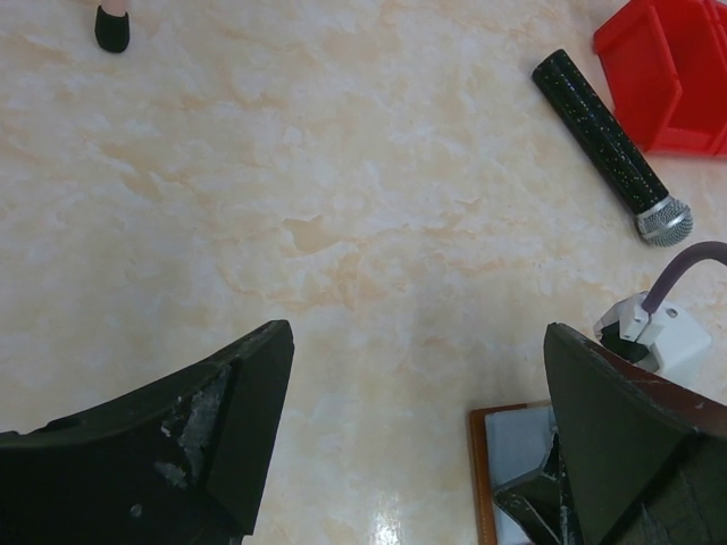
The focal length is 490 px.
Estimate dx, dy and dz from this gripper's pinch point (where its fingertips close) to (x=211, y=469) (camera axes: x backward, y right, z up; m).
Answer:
(0.052, -0.044, -0.018)

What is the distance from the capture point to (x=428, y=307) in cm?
38.2

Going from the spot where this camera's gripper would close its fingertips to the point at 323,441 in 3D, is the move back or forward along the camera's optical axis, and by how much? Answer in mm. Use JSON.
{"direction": "forward", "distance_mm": 179}

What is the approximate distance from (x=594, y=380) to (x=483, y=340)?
29.6cm

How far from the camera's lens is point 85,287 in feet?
1.006

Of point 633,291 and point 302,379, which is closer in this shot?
point 302,379

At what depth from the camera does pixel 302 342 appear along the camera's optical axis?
1.119ft

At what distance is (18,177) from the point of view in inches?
12.24

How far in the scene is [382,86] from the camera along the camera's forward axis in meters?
0.427

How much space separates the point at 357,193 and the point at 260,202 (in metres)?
0.075

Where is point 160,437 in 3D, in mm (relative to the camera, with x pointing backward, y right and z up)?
(-78, -31, -25)

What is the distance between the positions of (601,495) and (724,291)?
56.1 centimetres

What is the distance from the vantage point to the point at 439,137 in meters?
0.434

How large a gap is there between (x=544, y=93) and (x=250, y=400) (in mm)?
490

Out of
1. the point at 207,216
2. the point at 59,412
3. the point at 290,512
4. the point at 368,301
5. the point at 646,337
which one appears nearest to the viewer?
the point at 646,337

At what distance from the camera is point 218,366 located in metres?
0.107

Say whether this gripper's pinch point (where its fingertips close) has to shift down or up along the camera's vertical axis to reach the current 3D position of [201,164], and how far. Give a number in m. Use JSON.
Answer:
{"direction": "up", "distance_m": 0.094}

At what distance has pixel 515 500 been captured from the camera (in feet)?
1.045

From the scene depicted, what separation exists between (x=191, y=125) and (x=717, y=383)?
55.0 centimetres

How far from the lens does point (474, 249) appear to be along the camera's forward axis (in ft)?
1.357

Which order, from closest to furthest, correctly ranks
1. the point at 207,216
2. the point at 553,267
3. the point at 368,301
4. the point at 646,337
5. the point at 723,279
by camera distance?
the point at 646,337, the point at 207,216, the point at 368,301, the point at 553,267, the point at 723,279

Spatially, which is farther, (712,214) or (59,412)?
(712,214)

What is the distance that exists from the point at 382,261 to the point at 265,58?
0.184 m

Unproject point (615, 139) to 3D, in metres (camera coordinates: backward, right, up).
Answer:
(-0.469, 0.253, 0.135)

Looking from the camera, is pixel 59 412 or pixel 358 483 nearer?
pixel 59 412

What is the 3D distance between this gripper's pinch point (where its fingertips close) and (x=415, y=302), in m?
0.233

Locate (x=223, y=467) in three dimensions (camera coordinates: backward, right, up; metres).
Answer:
(-0.101, -0.028, -0.039)
